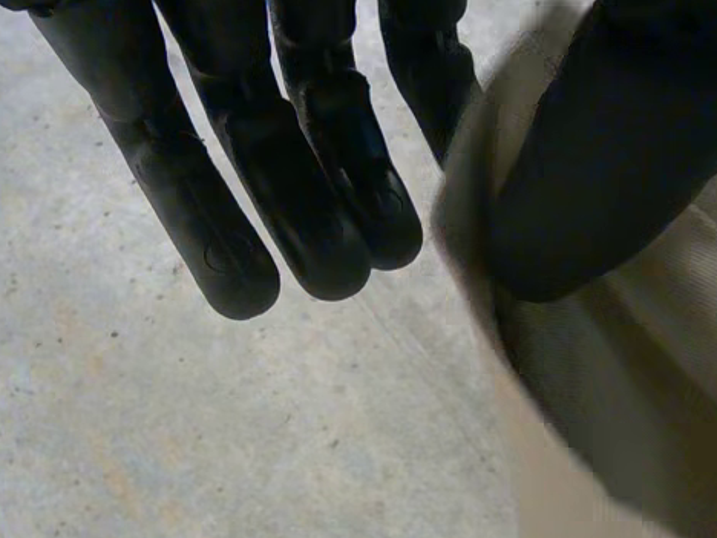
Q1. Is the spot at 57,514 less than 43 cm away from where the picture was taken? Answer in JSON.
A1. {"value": false}

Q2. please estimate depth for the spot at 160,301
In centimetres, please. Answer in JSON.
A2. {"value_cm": 73.1}

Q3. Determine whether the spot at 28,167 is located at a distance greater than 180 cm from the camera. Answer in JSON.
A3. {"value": false}

